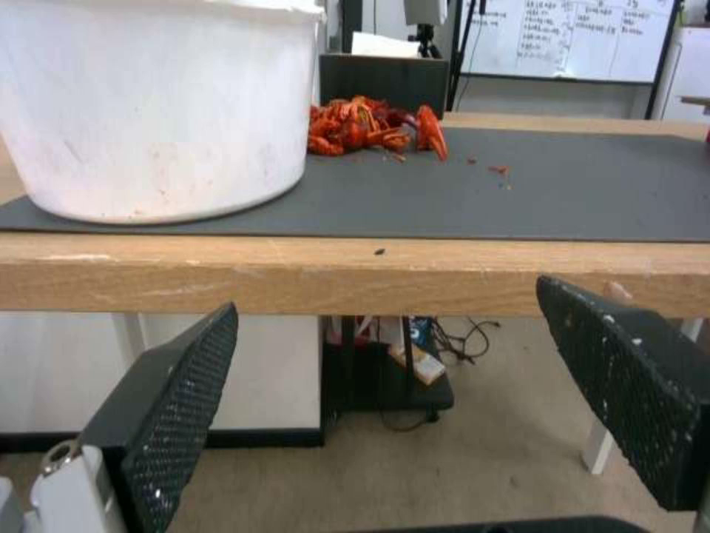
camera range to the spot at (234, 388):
0.993m
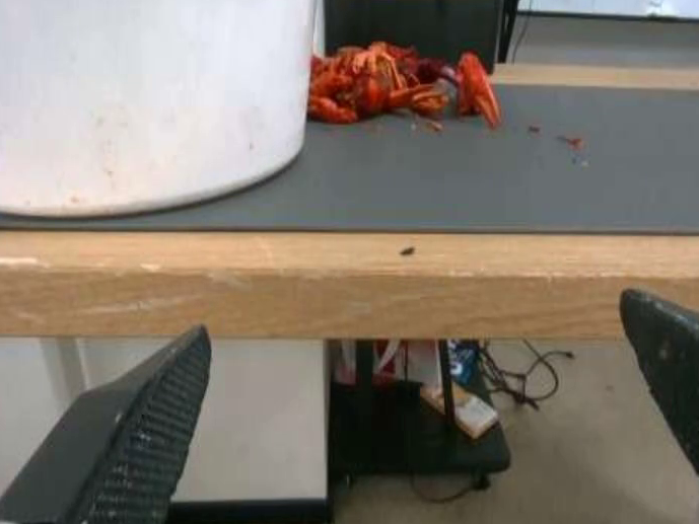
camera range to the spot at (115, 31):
0.174m
